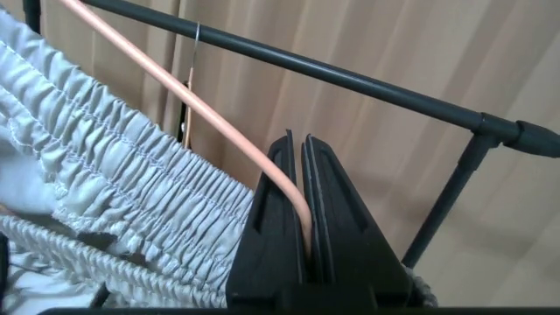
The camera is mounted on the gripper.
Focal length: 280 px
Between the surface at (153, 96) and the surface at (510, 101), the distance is seventy-eight centimetres.
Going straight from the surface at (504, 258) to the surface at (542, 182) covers twenty-three centimetres.
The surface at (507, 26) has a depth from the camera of forty-nine centimetres.
